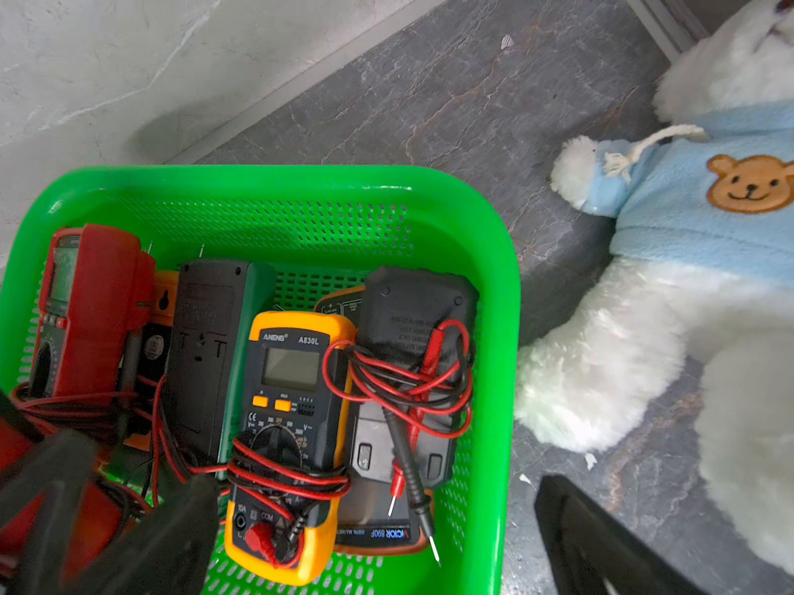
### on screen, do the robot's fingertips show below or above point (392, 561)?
above

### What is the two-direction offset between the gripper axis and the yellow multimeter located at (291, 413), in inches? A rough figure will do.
left: 2; down: 2

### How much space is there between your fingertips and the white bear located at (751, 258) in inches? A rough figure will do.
8

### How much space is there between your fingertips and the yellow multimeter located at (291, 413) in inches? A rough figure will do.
5

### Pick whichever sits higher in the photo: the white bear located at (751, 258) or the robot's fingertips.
the white bear located at (751, 258)

